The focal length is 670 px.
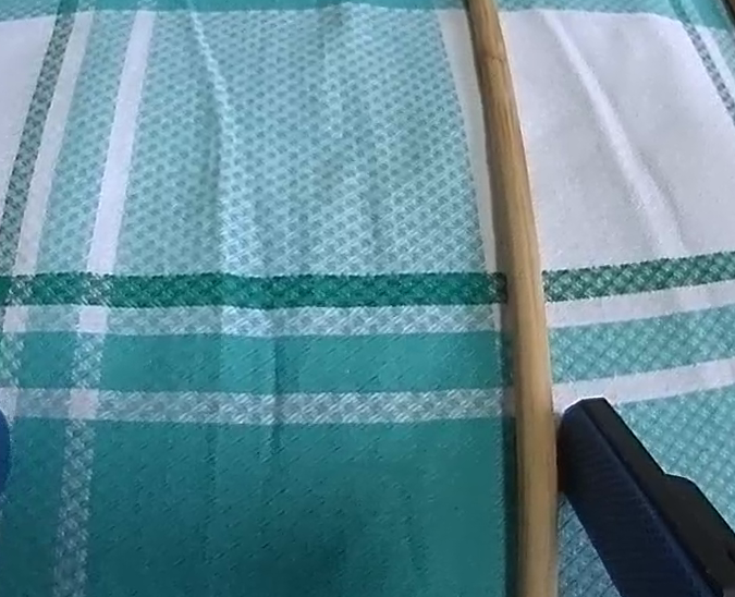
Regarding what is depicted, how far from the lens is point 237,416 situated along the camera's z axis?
113 millimetres

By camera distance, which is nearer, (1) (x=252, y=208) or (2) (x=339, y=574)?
(2) (x=339, y=574)

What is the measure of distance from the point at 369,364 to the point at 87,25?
109 millimetres

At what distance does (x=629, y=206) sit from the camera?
5.45 inches

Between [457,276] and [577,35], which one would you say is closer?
[457,276]

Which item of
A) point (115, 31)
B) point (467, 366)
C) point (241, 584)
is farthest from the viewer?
point (115, 31)

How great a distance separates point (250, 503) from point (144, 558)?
20 millimetres

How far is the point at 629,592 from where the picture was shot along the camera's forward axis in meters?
0.087

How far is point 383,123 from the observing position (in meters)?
0.143

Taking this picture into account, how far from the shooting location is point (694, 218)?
138mm

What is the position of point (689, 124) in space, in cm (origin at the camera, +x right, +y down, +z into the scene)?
(8.1, -4.0, 15.0)

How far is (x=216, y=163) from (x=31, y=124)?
4.5 cm

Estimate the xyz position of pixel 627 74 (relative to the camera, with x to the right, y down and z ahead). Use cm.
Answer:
(6.8, -5.4, 15.6)

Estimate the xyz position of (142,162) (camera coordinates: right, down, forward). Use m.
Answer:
(-0.047, -0.028, 0.132)

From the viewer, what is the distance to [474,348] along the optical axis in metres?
0.123

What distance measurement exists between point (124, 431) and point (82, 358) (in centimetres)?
1.6

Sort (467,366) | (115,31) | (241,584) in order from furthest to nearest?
(115,31), (467,366), (241,584)

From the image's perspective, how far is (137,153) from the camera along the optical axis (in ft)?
0.436

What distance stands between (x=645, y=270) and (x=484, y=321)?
38 mm

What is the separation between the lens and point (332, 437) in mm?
113

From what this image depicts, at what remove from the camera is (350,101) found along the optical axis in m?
0.144

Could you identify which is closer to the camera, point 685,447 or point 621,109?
point 685,447
